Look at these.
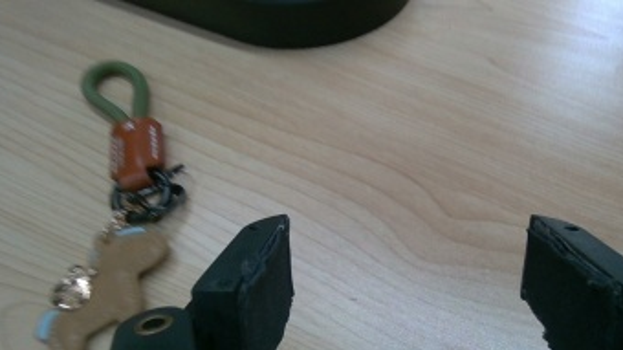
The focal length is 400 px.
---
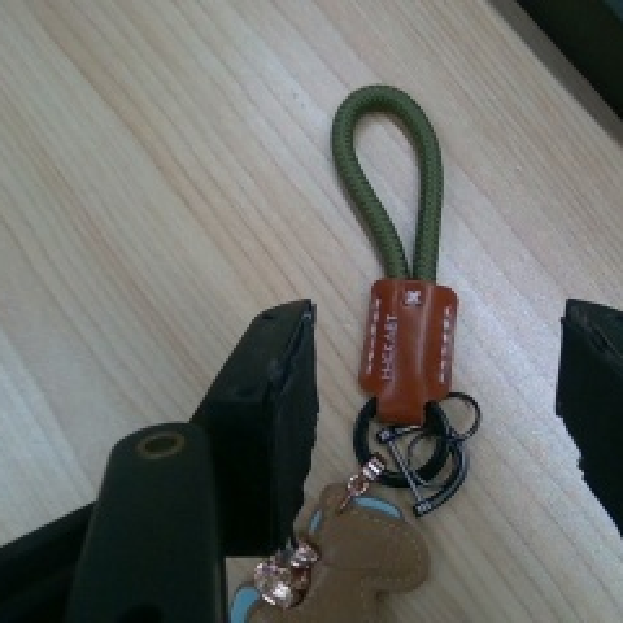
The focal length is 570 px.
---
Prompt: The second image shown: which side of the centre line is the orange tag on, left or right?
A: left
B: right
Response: B: right

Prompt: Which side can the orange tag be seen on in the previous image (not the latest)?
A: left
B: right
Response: A: left

